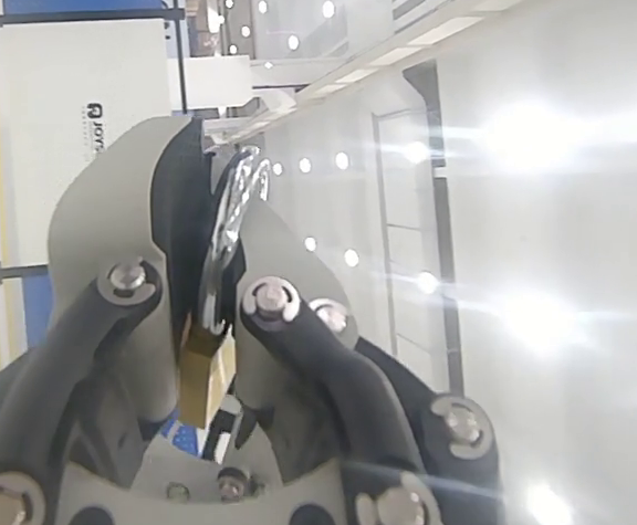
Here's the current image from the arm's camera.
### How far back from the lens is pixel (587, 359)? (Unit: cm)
456.9 centimetres

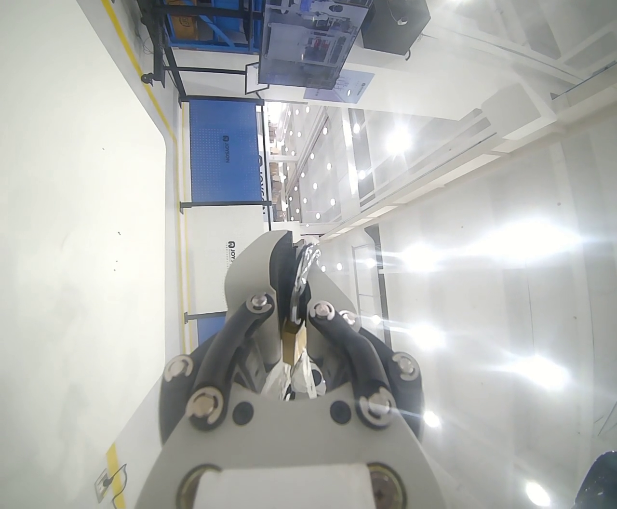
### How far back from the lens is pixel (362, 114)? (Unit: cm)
461.2 centimetres

